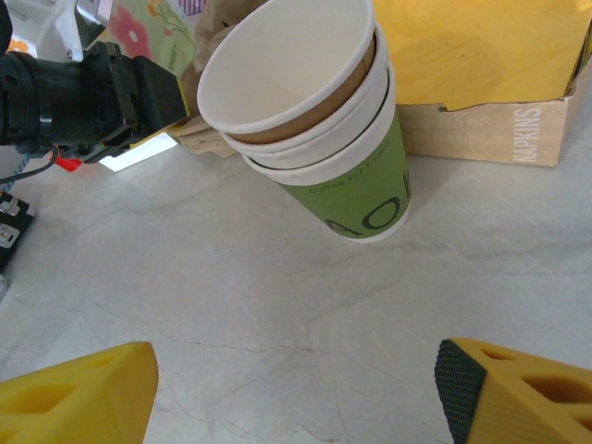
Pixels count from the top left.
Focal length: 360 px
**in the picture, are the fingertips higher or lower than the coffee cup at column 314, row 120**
Lower.

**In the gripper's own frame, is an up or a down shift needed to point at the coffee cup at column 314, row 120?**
Up.

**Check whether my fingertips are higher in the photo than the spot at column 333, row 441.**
Yes.

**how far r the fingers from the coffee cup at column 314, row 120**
9.3 centimetres.

